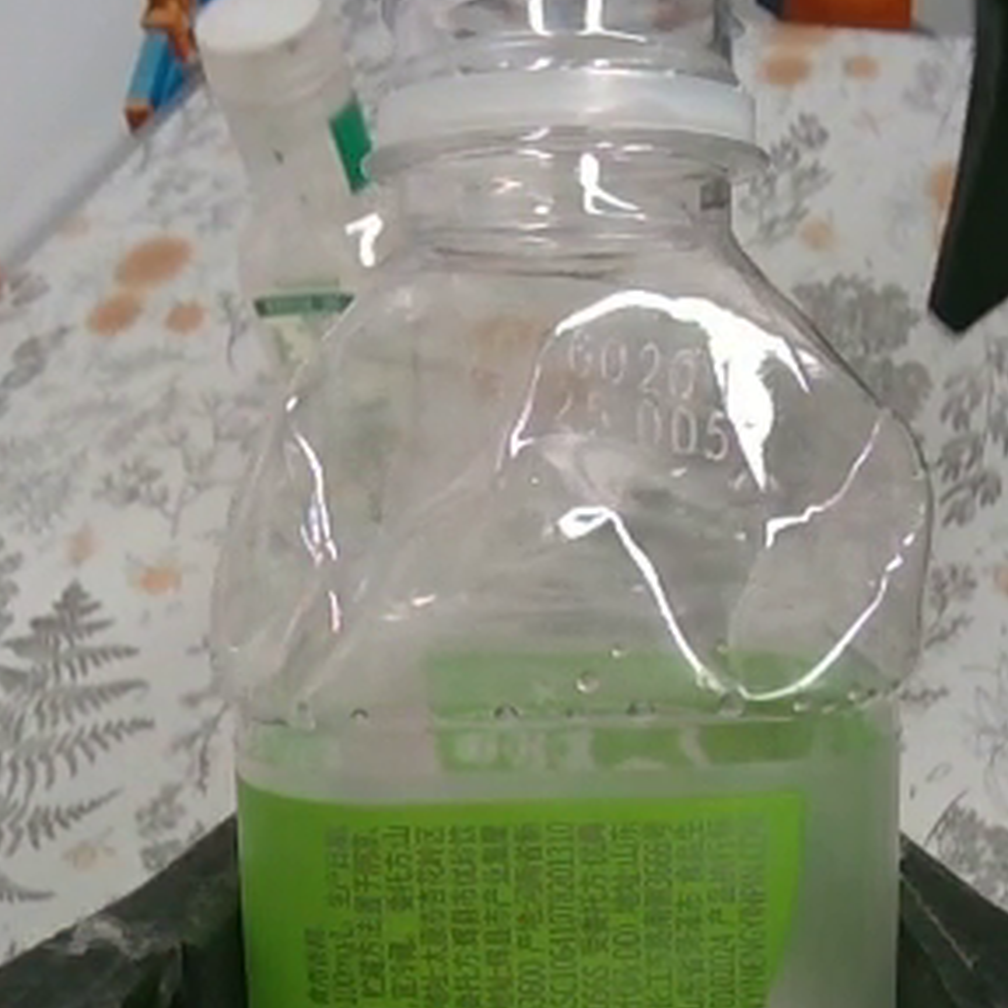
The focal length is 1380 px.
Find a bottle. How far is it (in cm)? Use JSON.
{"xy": [568, 575], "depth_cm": 9.4}
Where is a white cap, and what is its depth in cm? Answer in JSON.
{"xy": [267, 33], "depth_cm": 39.1}
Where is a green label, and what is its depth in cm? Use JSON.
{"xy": [509, 995], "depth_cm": 9.4}
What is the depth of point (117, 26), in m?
0.782
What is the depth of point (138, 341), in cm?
64.9
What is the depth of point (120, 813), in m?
0.483
